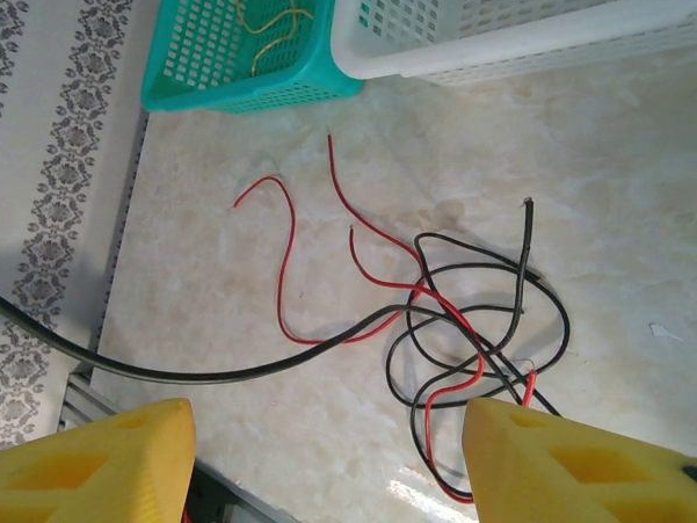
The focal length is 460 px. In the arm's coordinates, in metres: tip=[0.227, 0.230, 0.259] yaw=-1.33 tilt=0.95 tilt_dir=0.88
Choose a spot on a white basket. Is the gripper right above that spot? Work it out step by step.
White basket: pixel (512, 48)
Going straight down, the gripper lands at: (584, 386)
Error right in the image ≈ 0.009 m (measured parallel to the ground, though from here the point appears left of the landing spot)
Error up in the image ≈ 0.174 m
Image right, in the arm's axes = (cos(yaw), sin(yaw)) = (cos(-1.33), sin(-1.33)) = (0.238, -0.971)
Image up, in the arm's axes = (-sin(yaw), cos(yaw)) = (0.971, 0.238)
Move = error right × image right + error up × image up = 0.009 × (0.238, -0.971) + 0.174 × (0.971, 0.238) = (0.171, 0.033) m
Goal = tip + move = (0.227, 0.230) + (0.171, 0.033) = (0.398, 0.263) m
Distance to move = √(0.171² + 0.033²) = 0.174 m
Lined up (within 0.02 m)? 0.174 ≥ 0.02, so no
